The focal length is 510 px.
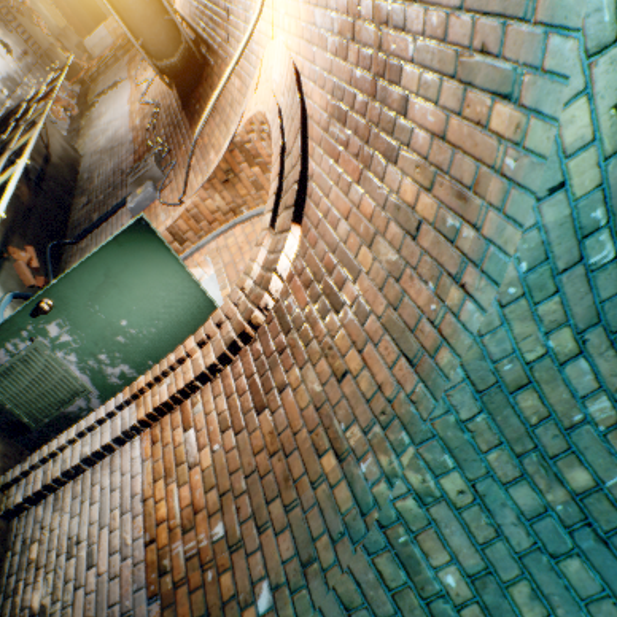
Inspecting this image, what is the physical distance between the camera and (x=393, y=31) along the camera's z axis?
7.02 feet

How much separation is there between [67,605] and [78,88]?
17.7m

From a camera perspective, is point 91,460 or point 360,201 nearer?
point 360,201

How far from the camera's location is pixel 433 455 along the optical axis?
1857mm

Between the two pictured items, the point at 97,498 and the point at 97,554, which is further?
the point at 97,498

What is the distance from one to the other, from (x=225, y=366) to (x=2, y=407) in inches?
82.1

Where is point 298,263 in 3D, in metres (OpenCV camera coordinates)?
(-0.08, -0.25, 3.11)

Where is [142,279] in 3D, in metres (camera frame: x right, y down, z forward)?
(-1.23, -0.20, 3.69)

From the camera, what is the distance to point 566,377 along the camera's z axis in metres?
1.81

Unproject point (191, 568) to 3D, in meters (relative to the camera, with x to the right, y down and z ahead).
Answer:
(-0.59, 1.32, 2.39)

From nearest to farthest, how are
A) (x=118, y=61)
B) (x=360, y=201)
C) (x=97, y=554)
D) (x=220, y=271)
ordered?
(x=360, y=201)
(x=97, y=554)
(x=220, y=271)
(x=118, y=61)

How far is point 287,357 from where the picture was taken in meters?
2.85

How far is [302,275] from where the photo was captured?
119 inches

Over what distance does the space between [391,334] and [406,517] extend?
72 cm

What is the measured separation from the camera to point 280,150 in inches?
133

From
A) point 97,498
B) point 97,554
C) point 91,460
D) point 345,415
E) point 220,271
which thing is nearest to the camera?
point 345,415

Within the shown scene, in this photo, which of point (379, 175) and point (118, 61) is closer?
point (379, 175)

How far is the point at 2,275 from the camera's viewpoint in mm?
5369

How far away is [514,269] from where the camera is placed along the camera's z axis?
1598mm

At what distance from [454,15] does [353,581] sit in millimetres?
1965

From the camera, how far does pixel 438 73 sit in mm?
1878

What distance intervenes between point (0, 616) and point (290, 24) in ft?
13.8

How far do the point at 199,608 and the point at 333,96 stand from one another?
2.68 meters
